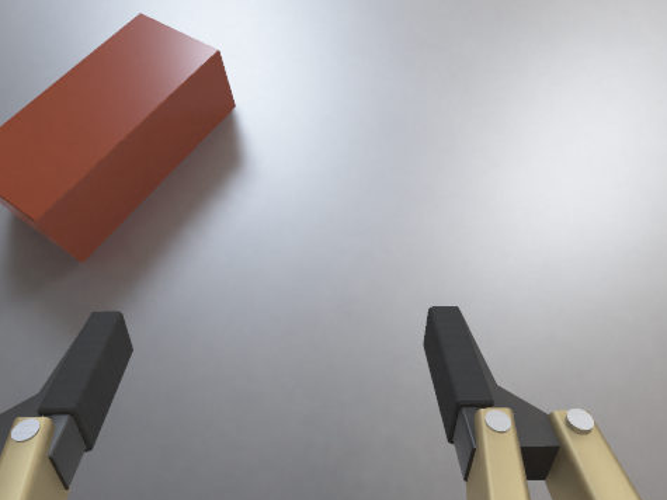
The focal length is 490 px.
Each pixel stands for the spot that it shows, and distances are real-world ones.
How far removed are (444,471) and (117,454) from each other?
124 mm

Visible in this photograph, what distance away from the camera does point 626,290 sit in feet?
0.701

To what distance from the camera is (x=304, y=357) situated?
20.4 centimetres

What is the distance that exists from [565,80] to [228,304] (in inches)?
8.50

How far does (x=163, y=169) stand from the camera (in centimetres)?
24.2

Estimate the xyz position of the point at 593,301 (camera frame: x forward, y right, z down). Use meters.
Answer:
(0.212, 0.110, 0.022)

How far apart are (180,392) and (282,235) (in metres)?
0.081

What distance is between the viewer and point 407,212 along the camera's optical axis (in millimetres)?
234

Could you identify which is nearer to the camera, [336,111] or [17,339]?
[17,339]

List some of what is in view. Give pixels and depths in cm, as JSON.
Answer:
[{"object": "block", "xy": [104, 134], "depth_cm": 21.1}]

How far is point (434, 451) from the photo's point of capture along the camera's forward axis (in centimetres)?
18.7

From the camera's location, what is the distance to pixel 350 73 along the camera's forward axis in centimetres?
27.7

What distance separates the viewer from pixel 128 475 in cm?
18.6

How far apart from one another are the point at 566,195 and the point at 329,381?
14.2cm

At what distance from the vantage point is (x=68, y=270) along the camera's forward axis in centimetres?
22.6

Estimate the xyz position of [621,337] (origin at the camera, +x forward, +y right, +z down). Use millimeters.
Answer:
(204, 118, 36)
